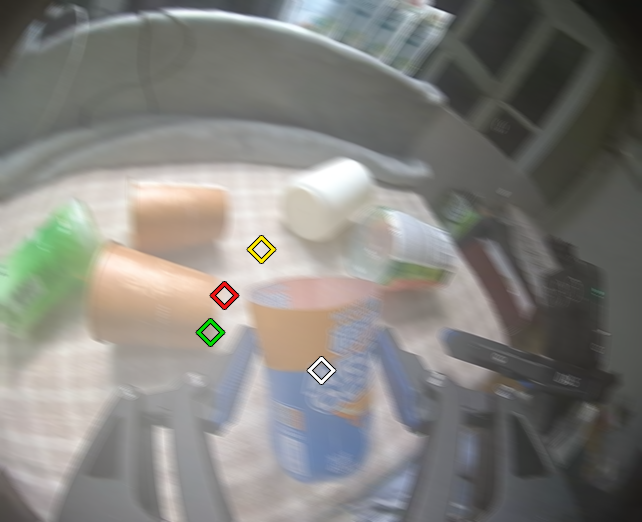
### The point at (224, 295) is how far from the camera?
about 20.1 centimetres

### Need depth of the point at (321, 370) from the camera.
about 9.0 centimetres

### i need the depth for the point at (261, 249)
about 24.5 centimetres

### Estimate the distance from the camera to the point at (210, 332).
about 14.1 centimetres

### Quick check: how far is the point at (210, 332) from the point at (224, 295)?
about 6.4 centimetres

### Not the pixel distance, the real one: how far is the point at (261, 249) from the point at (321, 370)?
about 17.5 centimetres

